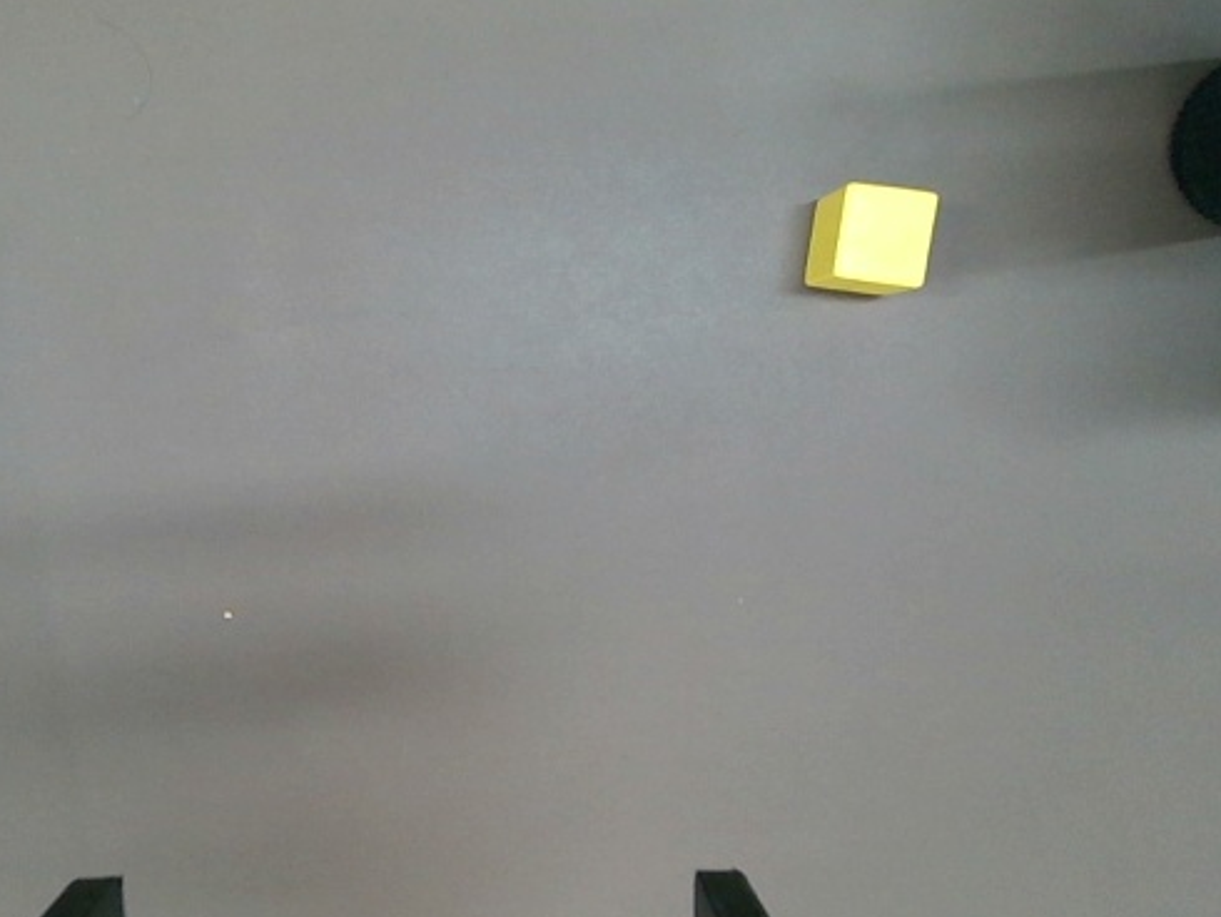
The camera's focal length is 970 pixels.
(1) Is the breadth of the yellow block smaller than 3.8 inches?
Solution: Yes.
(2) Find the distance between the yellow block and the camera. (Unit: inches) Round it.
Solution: 20
